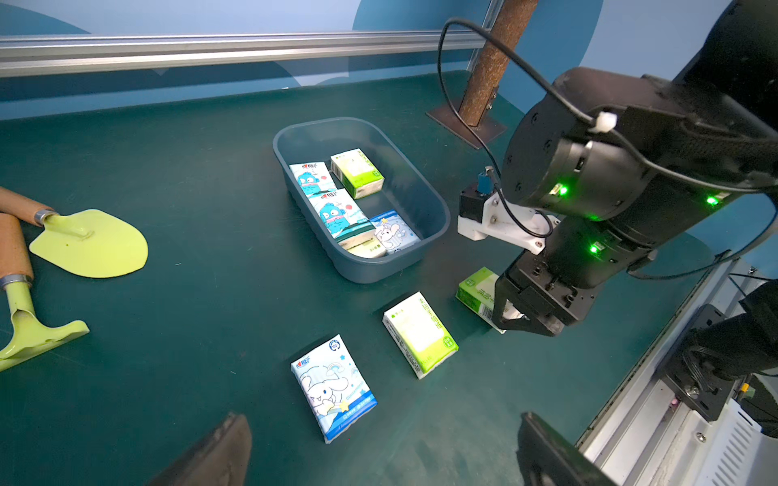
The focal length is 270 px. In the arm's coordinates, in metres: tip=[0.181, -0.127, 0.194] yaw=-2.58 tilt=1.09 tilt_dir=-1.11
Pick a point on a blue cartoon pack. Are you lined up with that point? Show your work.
Blue cartoon pack: pixel (333, 385)
Going straight down, the gripper lands at: (346, 446)
Offset right in the image ≈ -0.016 m
Offset up in the image ≈ 0.042 m
Image right, in the arm's axes = (cos(yaw), sin(yaw)) = (cos(-2.58), sin(-2.58)) = (-0.846, -0.533)
Image up, in the arm's axes = (-sin(yaw), cos(yaw)) = (0.533, -0.846)
Move = offset right · image right + offset up · image up = -0.016 · (-0.846, -0.533) + 0.042 · (0.533, -0.846) = (0.036, -0.027) m
Target = tip + move = (0.181, -0.127) + (0.036, -0.027) = (0.217, -0.154) m
Distance to move = √(0.036² + (-0.027)²) = 0.045 m
Lined up (within 0.02 m)? 0.045 ≥ 0.02, so no
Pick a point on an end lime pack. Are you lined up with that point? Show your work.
End lime pack: pixel (422, 338)
Going straight down, the gripper lands at: (346, 446)
Offset right in the image ≈ 0.071 m
Offset up in the image ≈ 0.088 m
Image right, in the arm's axes = (cos(yaw), sin(yaw)) = (cos(-2.58), sin(-2.58)) = (-0.846, -0.533)
Image up, in the arm's axes = (-sin(yaw), cos(yaw)) = (0.533, -0.846)
Move = offset right · image right + offset up · image up = 0.071 · (-0.846, -0.533) + 0.088 · (0.533, -0.846) = (-0.013, -0.112) m
Target = tip + move = (0.181, -0.127) + (-0.013, -0.112) = (0.168, -0.239) m
Distance to move = √((-0.013)² + (-0.112)²) = 0.113 m
Lined up (within 0.02 m)? 0.113 ≥ 0.02, so no
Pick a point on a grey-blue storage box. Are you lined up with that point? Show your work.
Grey-blue storage box: pixel (306, 142)
Going straight down, the gripper lands at: (346, 446)
Offset right in the image ≈ -0.087 m
Offset up in the image ≈ 0.349 m
Image right, in the arm's axes = (cos(yaw), sin(yaw)) = (cos(-2.58), sin(-2.58)) = (-0.846, -0.533)
Image up, in the arm's axes = (-sin(yaw), cos(yaw)) = (0.533, -0.846)
Move = offset right · image right + offset up · image up = -0.087 · (-0.846, -0.533) + 0.349 · (0.533, -0.846) = (0.260, -0.249) m
Target = tip + move = (0.181, -0.127) + (0.260, -0.249) = (0.441, -0.376) m
Distance to move = √(0.260² + (-0.249)²) = 0.360 m
Lined up (within 0.02 m)? 0.360 ≥ 0.02, so no
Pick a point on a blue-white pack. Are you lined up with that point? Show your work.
Blue-white pack: pixel (395, 235)
Going straight down, the gripper lands at: (346, 446)
Offset right in the image ≈ 0.045 m
Offset up in the image ≈ 0.212 m
Image right, in the arm's axes = (cos(yaw), sin(yaw)) = (cos(-2.58), sin(-2.58)) = (-0.846, -0.533)
Image up, in the arm's axes = (-sin(yaw), cos(yaw)) = (0.533, -0.846)
Move = offset right · image right + offset up · image up = 0.045 · (-0.846, -0.533) + 0.212 · (0.533, -0.846) = (0.075, -0.203) m
Target = tip + move = (0.181, -0.127) + (0.075, -0.203) = (0.256, -0.330) m
Distance to move = √(0.075² + (-0.203)²) = 0.216 m
Lined up (within 0.02 m)? 0.216 ≥ 0.02, so no
